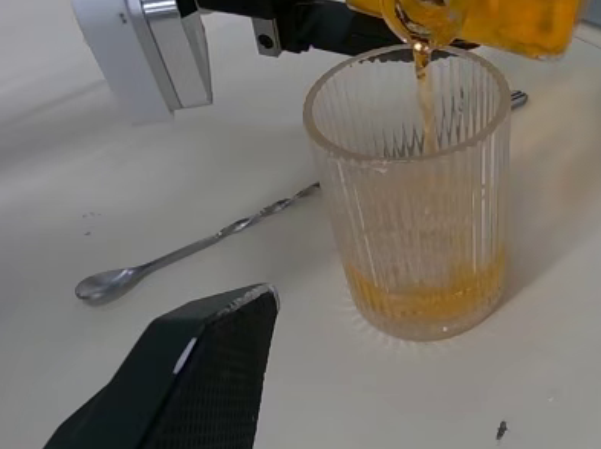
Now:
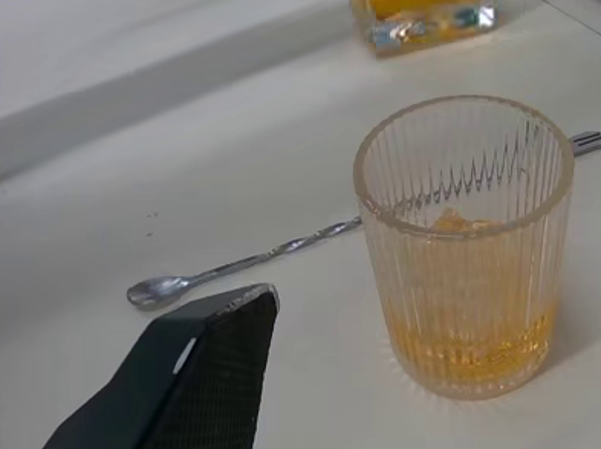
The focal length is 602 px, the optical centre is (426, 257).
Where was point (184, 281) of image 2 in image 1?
[131, 272]
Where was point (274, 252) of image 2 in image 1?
[222, 233]
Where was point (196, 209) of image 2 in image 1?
[134, 203]
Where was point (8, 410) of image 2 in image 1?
out of view
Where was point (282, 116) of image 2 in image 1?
[208, 107]
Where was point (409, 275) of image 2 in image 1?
[368, 214]
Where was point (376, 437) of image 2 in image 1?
[351, 387]
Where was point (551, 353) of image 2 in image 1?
[504, 289]
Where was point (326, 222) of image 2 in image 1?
[268, 202]
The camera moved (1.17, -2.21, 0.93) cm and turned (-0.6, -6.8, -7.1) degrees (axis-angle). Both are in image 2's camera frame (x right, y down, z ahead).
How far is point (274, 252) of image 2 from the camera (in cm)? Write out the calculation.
In image 1: (222, 233)
Lens distortion: small
With the camera's turn undone = (222, 233) rotated by (0.6, 6.8, 7.1) degrees = (303, 208)
Shift in y = 208 - 252 = -44 px
Pixels from centre = 208 - 257 = -49 px
Depth = (focal length * move down - pixels from centre * move ahead) / shift = (602 * (-2.21) - (-49) * 0.93) / (-44) = (-1330.42 - (-45.57)) / (-44) = -1284.85 / (-44) = 29.2 cm
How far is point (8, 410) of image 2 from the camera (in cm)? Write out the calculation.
In image 1: out of view, so can't triangulate
Depth by eye ~ 23.9 cm
